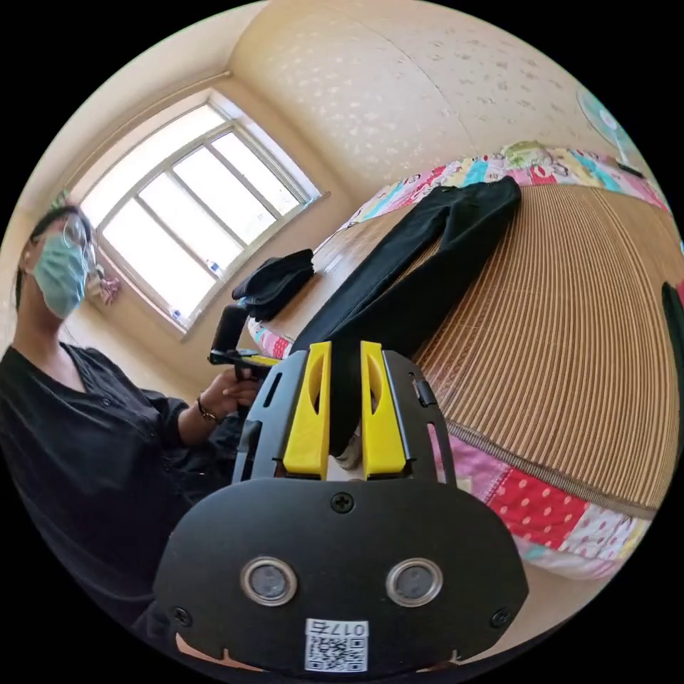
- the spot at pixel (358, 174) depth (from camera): 1.67 meters.
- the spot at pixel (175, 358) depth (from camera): 1.48 meters.
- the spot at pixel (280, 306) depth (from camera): 0.95 meters.
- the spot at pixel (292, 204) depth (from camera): 1.95 meters.
